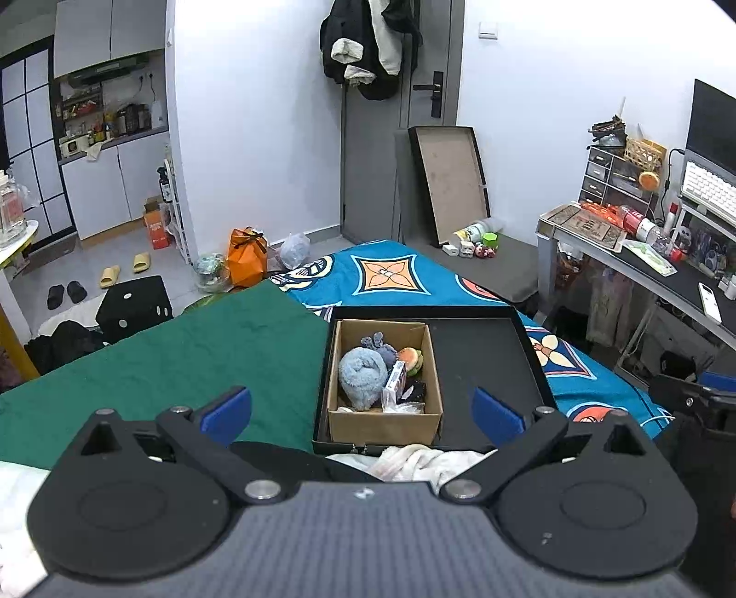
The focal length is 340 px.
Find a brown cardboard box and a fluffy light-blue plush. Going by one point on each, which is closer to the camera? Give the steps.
Brown cardboard box: at (361, 428), depth ~ 44.7 cm
Fluffy light-blue plush: at (361, 370), depth ~ 53.0 cm
Compare the depths: 44.7 < 53.0
Answer: brown cardboard box
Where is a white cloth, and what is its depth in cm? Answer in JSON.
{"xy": [415, 462], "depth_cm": 41.9}
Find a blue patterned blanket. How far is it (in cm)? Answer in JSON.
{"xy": [379, 273], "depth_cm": 91.5}
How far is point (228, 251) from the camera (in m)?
1.612
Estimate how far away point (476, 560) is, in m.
0.040
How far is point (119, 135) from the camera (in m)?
2.002
